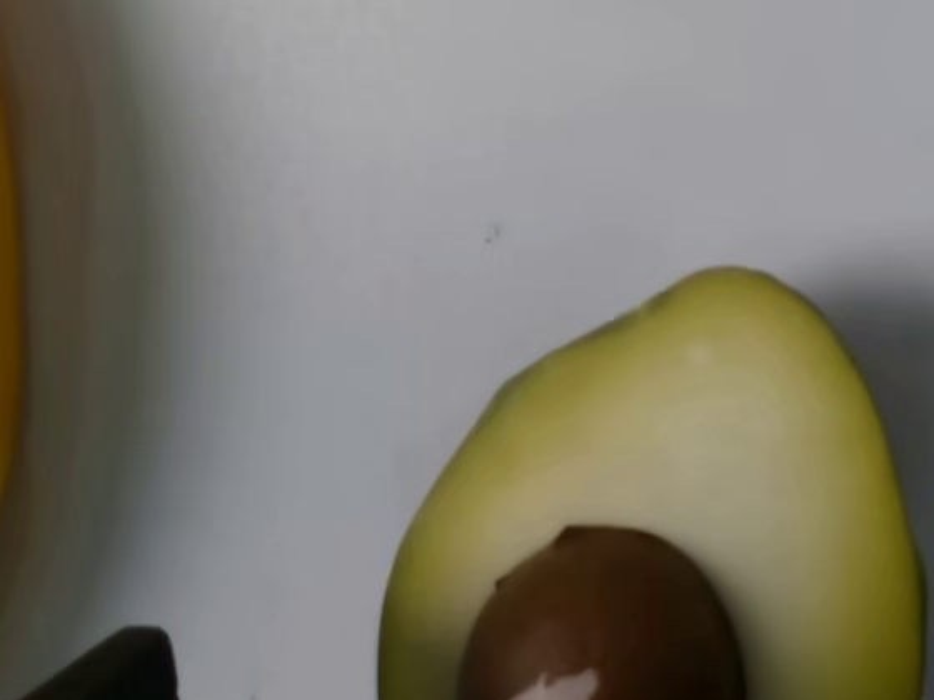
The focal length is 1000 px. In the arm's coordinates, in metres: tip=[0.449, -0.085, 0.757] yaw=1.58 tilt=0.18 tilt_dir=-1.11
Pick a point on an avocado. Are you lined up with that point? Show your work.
Avocado: pixel (667, 567)
Going straight down, the gripper lands at: (569, 664)
Error right in the picture ≈ 0.010 m
Error up in the picture ≈ 0.019 m
Picture right, in the arm's axes = (cos(yaw), sin(yaw)) = (cos(1.58), sin(1.58)) = (-0.009, 1.000)
Picture up, in the arm's axes = (-sin(yaw), cos(yaw)) = (-1.000, -0.009)
Move = error right × picture right + error up × picture up = 0.010 × (-0.009, 1.000) + 0.019 × (-1.000, -0.009) = (-0.019, 0.010) m
Target = tip + move = (0.449, -0.085) + (-0.019, 0.010) = (0.430, -0.075) m
Distance to move = √((-0.019)² + 0.010²) = 0.021 m
Lined up (within 0.02 m)? 0.021 ≥ 0.02, so no
